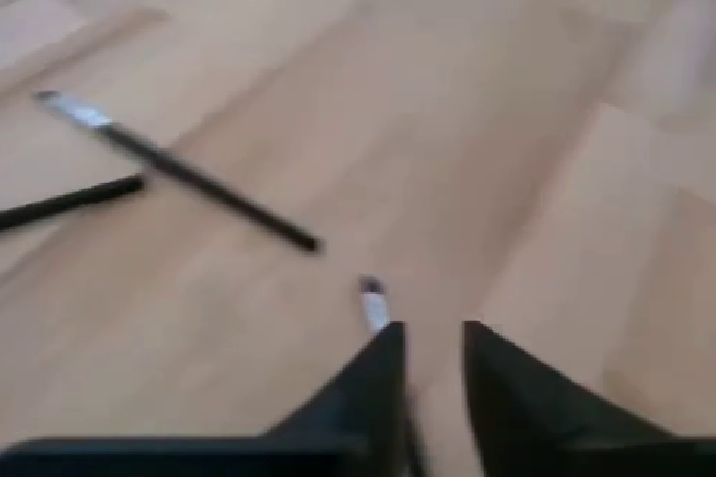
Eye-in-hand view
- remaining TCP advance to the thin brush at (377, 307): 5 centimetres.
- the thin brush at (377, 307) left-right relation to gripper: Left.
